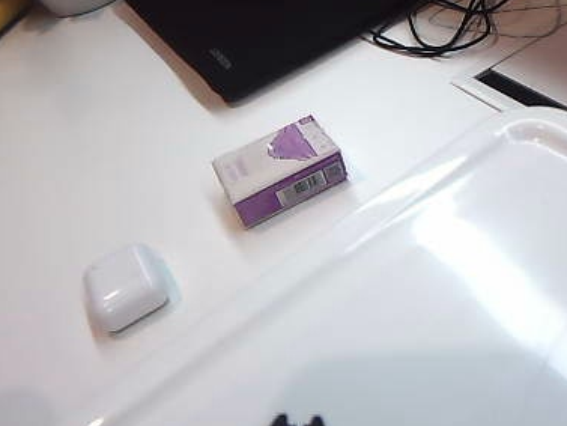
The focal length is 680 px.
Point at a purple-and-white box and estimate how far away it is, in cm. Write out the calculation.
Position in the image: (277, 172)
Endpoints: (227, 196), (332, 143)
Size in pixels = sqrt((332 - 227)^2 + (196 - 143)^2) = 118 px
Real size ≈ 7.3 cm
Depth = focal length * real size / size in pixels = 680 * 7.3 / 118 = 42.1 cm
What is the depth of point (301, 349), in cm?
32.0
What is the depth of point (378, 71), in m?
0.538
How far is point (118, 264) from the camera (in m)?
0.407
